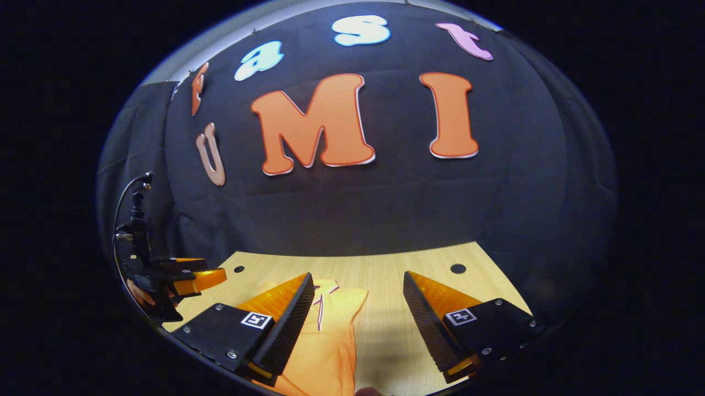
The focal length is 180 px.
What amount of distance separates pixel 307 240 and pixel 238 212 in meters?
0.324

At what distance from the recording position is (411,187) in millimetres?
501

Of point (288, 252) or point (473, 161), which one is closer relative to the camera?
point (473, 161)

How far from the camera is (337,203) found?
552mm

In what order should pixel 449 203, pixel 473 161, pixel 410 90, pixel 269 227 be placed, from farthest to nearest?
1. pixel 269 227
2. pixel 449 203
3. pixel 473 161
4. pixel 410 90

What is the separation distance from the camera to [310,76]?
0.362 meters

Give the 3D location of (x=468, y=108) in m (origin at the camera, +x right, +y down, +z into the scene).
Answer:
(0.329, -0.307, 0.357)

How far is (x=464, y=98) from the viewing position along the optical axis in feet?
1.132

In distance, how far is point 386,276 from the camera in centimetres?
51.2

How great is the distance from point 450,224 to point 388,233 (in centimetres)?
23.1

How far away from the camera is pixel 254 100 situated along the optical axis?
39.8 centimetres

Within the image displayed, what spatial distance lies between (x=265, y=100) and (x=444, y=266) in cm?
82.0

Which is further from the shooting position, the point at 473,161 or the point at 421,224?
the point at 421,224

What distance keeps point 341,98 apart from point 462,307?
509mm

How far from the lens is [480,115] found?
1.181ft

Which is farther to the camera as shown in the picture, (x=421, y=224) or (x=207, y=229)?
(x=207, y=229)

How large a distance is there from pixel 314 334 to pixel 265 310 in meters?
0.352

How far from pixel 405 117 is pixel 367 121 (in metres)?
0.103

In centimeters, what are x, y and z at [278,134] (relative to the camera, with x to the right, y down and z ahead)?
(-21.7, -22.6, 44.6)

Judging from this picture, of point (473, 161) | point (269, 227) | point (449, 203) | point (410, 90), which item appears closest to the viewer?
point (410, 90)

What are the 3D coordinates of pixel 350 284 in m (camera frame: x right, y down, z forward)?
(-0.009, 0.289, 0.496)

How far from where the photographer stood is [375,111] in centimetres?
40.2

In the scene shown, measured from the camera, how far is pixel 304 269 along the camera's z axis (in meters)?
0.592
